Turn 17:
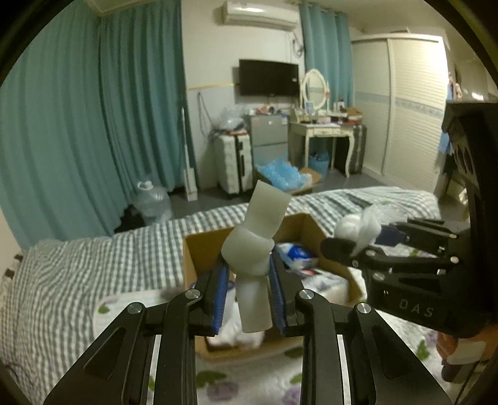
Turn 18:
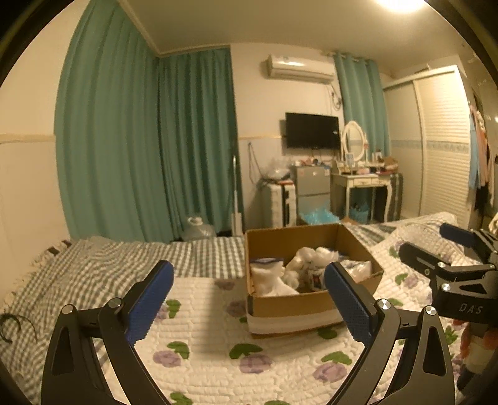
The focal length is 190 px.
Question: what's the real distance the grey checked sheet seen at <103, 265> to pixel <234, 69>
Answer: Around 241.2 cm, point to point.

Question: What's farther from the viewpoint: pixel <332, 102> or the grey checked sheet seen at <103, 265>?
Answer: Pixel <332, 102> is the farther one.

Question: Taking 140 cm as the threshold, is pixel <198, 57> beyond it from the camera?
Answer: yes

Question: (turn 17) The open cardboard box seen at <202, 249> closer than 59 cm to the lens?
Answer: yes

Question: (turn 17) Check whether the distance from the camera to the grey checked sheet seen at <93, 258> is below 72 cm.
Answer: yes

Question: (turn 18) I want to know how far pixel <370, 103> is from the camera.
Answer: 200.3 cm or so.

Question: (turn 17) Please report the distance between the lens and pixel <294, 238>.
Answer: Depth: 35.9 cm.

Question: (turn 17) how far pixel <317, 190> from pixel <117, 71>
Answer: The distance is about 252.7 cm.

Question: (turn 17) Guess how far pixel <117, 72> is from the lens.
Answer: Around 125.5 cm.

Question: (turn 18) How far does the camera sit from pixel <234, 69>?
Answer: It's roughly 189.7 cm from the lens.

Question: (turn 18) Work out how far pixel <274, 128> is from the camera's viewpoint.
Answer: I'd estimate 209.8 cm.

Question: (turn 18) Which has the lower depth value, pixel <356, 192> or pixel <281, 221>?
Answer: The nearer one is pixel <281, 221>.

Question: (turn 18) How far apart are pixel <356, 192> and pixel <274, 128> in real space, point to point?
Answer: Just about 132.2 cm.

